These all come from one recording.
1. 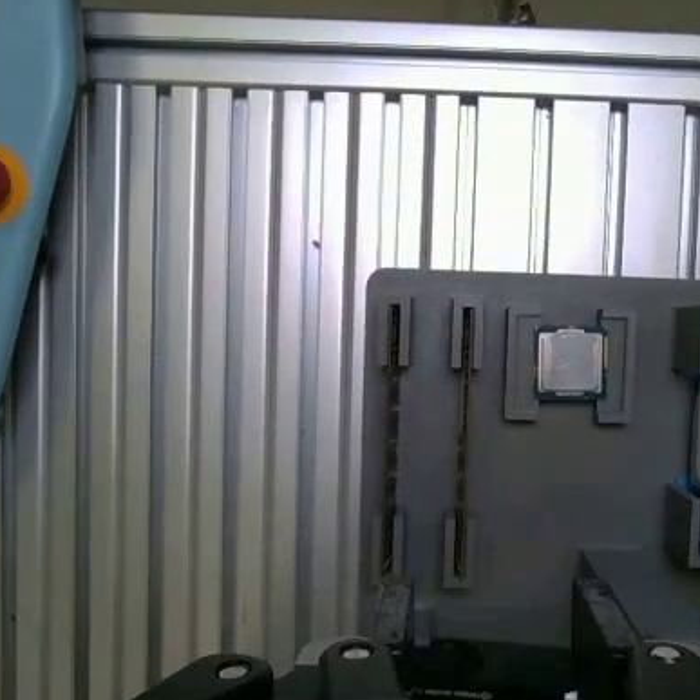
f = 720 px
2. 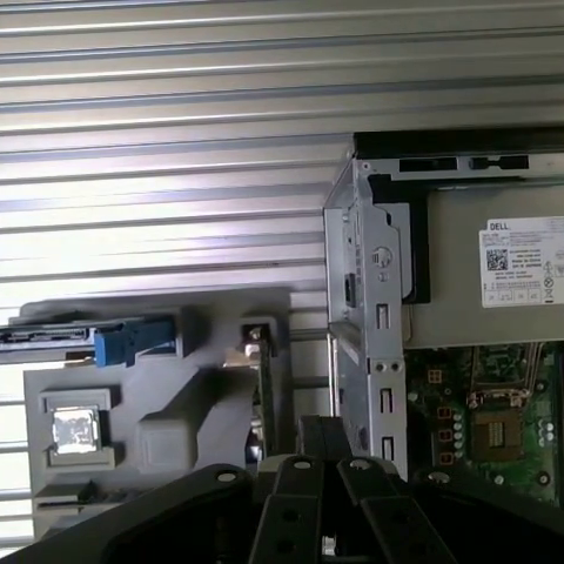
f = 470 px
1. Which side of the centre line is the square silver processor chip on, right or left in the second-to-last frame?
right
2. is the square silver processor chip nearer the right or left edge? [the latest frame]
left
